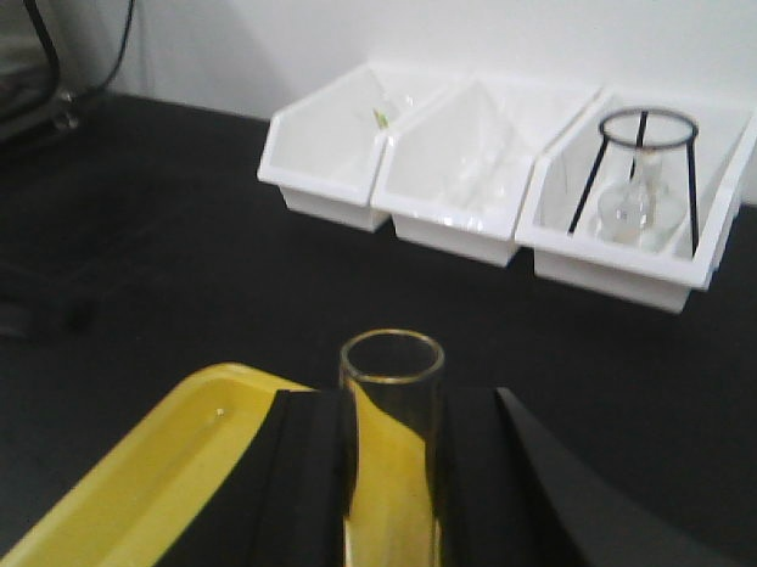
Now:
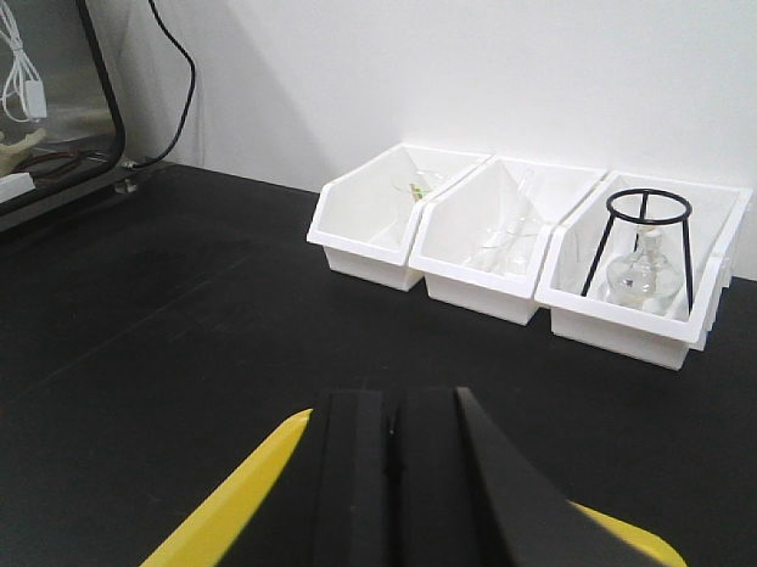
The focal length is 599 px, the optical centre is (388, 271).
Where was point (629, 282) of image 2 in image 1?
[624, 215]
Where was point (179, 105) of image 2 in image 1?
[119, 28]
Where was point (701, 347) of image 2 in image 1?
[706, 287]
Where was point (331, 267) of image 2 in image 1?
[288, 206]
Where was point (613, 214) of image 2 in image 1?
[607, 139]
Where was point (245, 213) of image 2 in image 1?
[197, 149]
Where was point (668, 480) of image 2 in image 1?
[667, 446]
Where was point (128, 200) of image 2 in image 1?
[70, 136]
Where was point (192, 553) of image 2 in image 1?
[112, 547]
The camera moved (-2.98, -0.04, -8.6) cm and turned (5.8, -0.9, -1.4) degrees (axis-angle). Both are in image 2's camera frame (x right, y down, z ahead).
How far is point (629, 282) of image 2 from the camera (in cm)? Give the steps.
In image 1: (624, 215)
Lens distortion: small
Without the rotation = (624, 215) rotated by (-5.8, 0.9, 1.4) degrees = (635, 282)
Parallax in x = 635 - 629 = 6 px, too small to triangulate
Depth ≈ 67.2 cm
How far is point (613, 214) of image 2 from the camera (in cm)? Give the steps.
In image 1: (607, 139)
Lens distortion: small
Without the rotation = (607, 139) rotated by (-5.8, 0.9, 1.4) degrees = (616, 206)
Parallax in y = 206 - 214 = -8 px, too small to triangulate
Depth ≈ 61.4 cm
